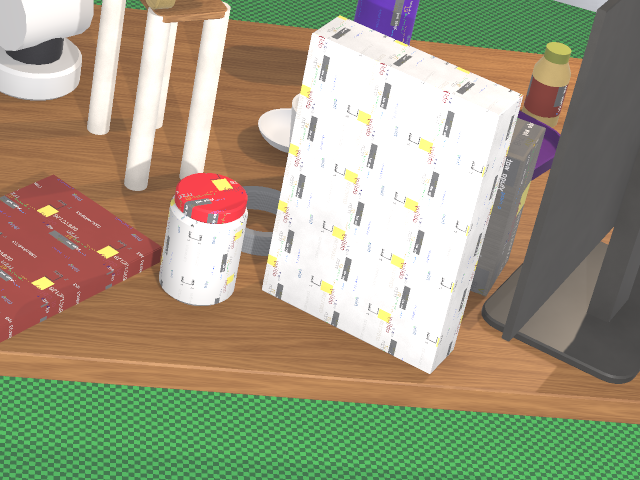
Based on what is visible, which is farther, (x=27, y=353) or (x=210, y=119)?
(x=210, y=119)

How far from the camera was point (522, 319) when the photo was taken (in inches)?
66.19

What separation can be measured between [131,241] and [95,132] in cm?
22.9

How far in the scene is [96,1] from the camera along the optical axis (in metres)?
4.020

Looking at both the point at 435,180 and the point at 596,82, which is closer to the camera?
the point at 596,82

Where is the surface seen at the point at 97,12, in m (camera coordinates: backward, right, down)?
(-2.278, -0.272, -0.278)

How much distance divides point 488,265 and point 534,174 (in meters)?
0.256

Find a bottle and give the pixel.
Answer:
(549, 84)

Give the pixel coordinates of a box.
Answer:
[388,191]

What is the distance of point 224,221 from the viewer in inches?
69.68

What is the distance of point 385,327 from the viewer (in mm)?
1805

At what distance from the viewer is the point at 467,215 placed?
1.699 meters

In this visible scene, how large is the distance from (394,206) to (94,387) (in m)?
1.331

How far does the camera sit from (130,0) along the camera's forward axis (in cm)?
405.0

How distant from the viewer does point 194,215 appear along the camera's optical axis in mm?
1766

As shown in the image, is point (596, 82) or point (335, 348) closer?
point (596, 82)

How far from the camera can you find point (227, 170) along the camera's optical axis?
6.683 ft

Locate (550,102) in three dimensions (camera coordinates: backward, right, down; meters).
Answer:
(-2.216, 0.274, -0.164)

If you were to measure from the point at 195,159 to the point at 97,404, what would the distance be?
103.5cm
